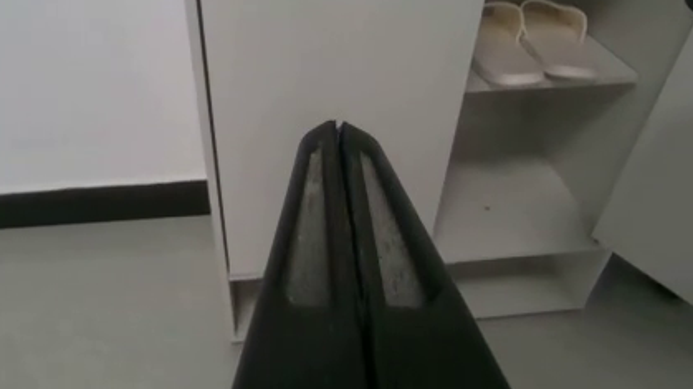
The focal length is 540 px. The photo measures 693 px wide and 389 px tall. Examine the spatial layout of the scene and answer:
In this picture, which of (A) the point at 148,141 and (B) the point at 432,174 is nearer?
(B) the point at 432,174

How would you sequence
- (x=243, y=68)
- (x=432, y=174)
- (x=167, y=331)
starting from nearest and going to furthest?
1. (x=243, y=68)
2. (x=432, y=174)
3. (x=167, y=331)

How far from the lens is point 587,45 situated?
722 mm

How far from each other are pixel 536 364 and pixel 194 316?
49.9 centimetres

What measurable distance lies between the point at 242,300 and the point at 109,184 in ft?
1.051

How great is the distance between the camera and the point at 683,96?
600 mm

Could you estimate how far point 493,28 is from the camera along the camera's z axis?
70.0 centimetres

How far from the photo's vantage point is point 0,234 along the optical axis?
0.857 meters

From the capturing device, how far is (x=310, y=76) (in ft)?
1.595

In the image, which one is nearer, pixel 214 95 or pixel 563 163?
pixel 214 95

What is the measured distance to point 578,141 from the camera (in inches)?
31.60

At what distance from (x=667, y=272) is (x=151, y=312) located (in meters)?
0.694

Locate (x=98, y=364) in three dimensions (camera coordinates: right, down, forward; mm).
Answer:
(-345, 237, 728)

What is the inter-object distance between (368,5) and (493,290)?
21.40 inches

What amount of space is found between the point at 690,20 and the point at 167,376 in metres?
0.757

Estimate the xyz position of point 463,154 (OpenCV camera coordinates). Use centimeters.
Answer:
(18.5, -6.4, 87.9)

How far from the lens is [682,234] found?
2.186 feet

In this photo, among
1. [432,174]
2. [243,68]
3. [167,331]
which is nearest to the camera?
[243,68]

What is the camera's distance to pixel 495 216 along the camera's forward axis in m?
0.793

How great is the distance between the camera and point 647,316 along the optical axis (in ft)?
2.885

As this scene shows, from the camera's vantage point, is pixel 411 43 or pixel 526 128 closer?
pixel 411 43

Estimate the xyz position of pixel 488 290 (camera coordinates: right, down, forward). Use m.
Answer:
(0.214, 0.145, 0.854)

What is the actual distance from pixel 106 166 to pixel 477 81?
579 mm
